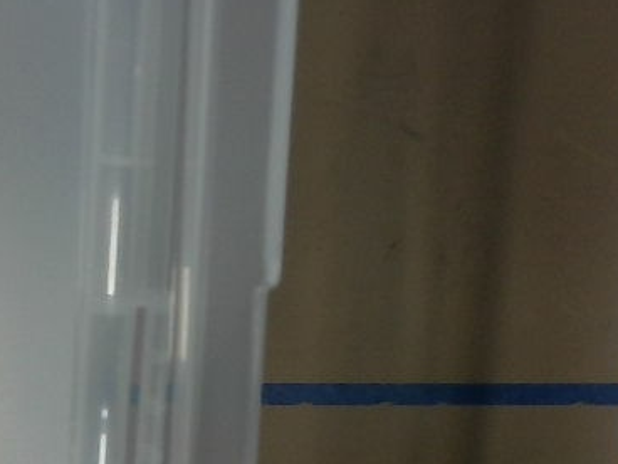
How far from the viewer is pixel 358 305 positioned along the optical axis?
342 millimetres

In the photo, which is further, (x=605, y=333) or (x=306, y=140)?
(x=605, y=333)

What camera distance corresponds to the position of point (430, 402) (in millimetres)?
350

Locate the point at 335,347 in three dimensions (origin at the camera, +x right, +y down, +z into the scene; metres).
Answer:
(0.011, 0.050, 0.342)

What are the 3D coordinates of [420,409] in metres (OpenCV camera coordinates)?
(0.049, 0.078, 0.350)

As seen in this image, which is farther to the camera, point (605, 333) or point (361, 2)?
point (605, 333)

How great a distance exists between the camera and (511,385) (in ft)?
1.161

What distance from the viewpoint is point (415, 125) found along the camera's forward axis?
337 mm

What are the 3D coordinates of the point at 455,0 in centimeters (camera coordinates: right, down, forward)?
(6.1, -9.6, 33.4)

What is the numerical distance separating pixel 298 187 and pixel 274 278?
0.040 m

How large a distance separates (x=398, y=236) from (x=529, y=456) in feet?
0.383

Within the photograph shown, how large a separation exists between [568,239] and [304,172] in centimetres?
11.8

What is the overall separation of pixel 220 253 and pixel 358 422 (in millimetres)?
97

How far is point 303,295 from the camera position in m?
0.338

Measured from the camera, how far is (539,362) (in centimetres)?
35.4

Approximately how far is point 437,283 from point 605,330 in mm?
78

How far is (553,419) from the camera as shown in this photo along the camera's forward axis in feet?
1.174

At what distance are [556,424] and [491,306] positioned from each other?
6.2 centimetres

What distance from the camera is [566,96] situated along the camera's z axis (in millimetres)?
344

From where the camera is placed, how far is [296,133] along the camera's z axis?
331mm
